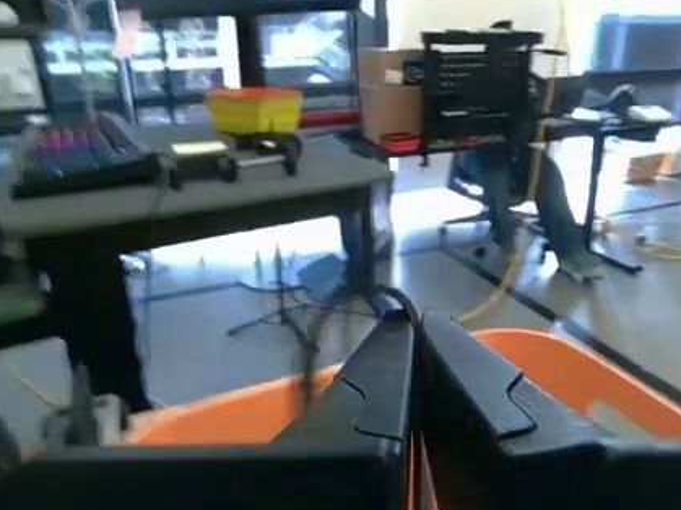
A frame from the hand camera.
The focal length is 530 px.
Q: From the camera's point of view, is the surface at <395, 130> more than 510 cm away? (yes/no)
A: No.
